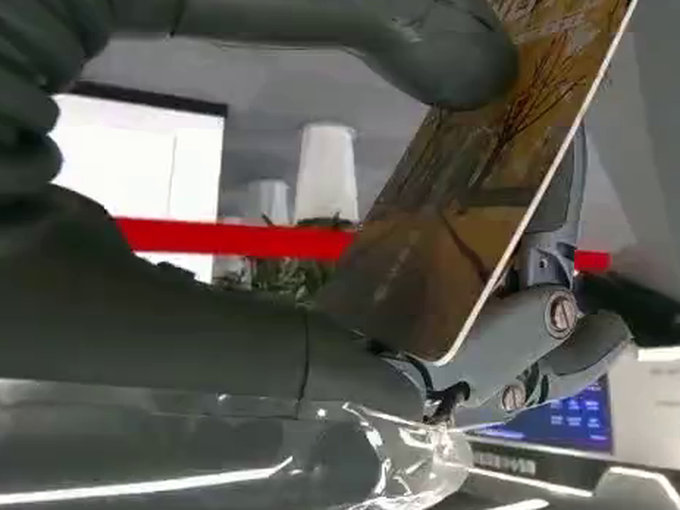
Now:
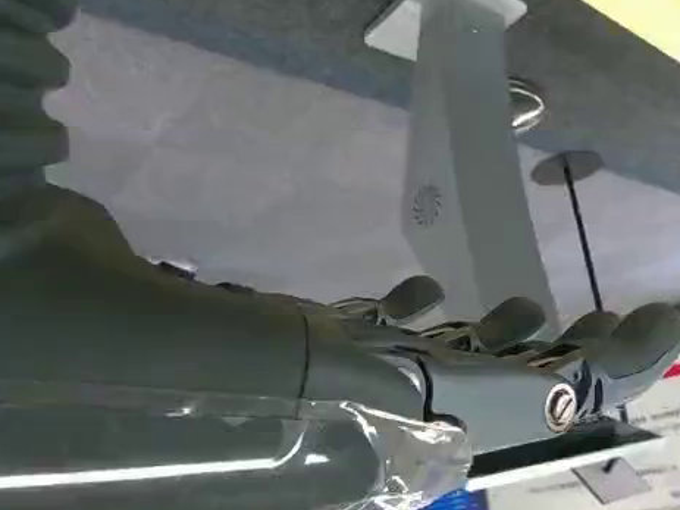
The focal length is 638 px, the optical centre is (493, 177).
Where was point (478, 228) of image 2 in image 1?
[655, 99]
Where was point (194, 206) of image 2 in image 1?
[356, 69]
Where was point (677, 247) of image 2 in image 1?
out of view
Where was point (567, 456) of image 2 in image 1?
out of view
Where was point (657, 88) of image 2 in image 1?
out of view
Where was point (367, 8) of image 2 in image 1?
out of view
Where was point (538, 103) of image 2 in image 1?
out of view
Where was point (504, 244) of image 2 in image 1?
out of view
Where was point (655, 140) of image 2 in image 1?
out of view
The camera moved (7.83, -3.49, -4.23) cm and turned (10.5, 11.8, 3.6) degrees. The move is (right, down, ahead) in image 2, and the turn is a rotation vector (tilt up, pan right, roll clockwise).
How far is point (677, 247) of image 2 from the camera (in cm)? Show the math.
Same point in image 1: out of view, so can't triangulate
Depth ≈ 392.5 cm
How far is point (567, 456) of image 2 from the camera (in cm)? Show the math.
Same point in image 1: out of view, so can't triangulate
Depth ≈ 104.5 cm
